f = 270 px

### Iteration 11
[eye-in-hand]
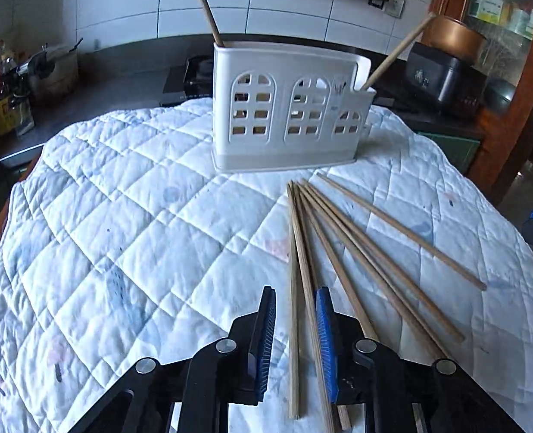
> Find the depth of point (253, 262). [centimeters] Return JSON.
{"answer_cm": 21.5}
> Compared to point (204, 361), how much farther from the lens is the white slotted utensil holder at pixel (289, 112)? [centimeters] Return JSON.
{"answer_cm": 20.1}
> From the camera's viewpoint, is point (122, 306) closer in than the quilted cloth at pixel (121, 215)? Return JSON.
{"answer": true}
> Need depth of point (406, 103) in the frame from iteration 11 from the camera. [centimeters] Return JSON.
{"answer_cm": 75.9}
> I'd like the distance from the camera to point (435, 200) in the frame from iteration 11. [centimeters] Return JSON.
{"answer_cm": 30.8}

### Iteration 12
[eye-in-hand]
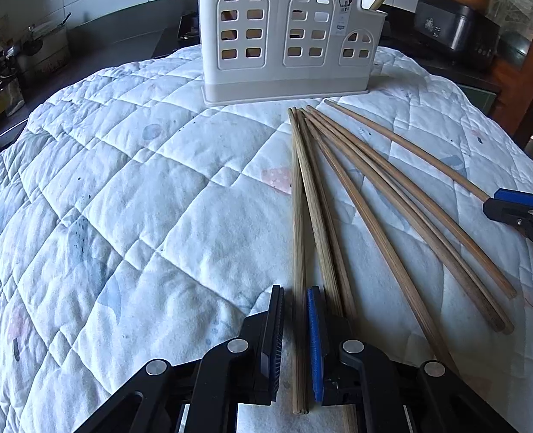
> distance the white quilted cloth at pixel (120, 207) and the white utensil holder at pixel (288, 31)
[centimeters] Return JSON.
{"answer_cm": 20.2}
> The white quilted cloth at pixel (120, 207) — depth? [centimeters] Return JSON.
{"answer_cm": 16.1}
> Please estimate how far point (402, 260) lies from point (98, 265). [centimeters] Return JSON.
{"answer_cm": 17.8}
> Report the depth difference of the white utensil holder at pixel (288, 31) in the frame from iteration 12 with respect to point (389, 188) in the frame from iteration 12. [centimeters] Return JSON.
{"answer_cm": 3.2}
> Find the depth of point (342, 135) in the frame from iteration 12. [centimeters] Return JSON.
{"answer_cm": 20.6}
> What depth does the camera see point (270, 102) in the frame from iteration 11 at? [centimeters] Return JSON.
{"answer_cm": 25.6}
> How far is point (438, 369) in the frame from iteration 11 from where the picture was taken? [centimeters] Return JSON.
{"answer_cm": 5.6}
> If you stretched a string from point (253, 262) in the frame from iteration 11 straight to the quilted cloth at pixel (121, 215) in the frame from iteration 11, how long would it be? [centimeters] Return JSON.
{"answer_cm": 14.5}
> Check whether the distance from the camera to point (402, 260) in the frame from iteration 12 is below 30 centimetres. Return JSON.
{"answer": true}
